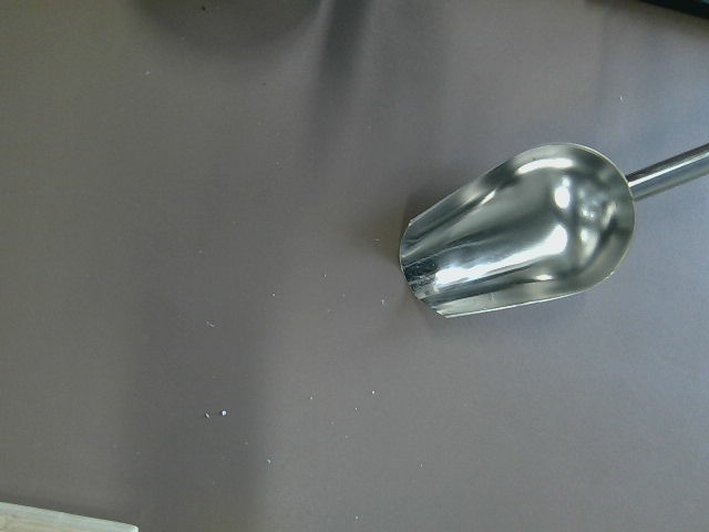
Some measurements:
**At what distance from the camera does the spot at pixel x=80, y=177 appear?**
The spot at pixel x=80, y=177 sits about 34.3cm away.

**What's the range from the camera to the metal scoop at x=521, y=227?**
The metal scoop at x=521, y=227 sits about 33.6cm away.

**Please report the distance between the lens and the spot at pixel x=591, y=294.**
That's 36.9cm.

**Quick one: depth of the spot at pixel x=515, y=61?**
Depth: 36.5cm.

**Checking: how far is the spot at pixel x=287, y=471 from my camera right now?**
I'd estimate 35.2cm.

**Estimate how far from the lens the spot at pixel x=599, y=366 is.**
Around 36.8cm.

